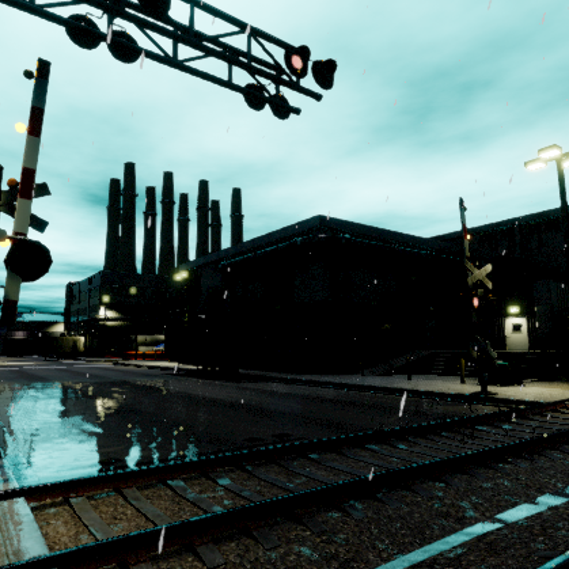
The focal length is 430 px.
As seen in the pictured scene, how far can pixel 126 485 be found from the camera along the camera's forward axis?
5.72 metres

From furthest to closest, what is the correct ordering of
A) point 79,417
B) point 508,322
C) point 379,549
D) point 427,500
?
point 508,322 > point 79,417 > point 427,500 > point 379,549

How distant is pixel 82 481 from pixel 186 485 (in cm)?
146

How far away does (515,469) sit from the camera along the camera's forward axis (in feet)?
24.5

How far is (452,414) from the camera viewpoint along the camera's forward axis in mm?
13858

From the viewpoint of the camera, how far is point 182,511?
523 centimetres

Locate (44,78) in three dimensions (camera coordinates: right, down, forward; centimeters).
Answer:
(-481, -409, 830)

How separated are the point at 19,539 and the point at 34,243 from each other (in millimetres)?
5040

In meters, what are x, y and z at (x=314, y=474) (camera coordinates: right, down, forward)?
(0.43, 2.99, 6.82)

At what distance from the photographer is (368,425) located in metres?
11.8

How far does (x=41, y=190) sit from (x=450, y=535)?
8656mm

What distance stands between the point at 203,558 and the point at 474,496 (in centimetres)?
405

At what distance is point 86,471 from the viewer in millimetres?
7117

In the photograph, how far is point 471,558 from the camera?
4.38m

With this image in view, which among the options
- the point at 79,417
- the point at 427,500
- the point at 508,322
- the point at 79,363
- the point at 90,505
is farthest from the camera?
the point at 79,363

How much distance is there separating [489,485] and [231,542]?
4.20 metres

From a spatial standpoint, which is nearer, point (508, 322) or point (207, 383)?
point (207, 383)

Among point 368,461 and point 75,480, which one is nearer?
point 75,480

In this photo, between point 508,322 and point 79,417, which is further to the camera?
point 508,322

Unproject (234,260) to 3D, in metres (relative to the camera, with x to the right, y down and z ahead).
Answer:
(-4.46, -2.01, 36.75)

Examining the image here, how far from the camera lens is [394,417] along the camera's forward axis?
13222mm

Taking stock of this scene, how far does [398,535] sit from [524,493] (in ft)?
8.82

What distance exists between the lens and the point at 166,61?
8.93m
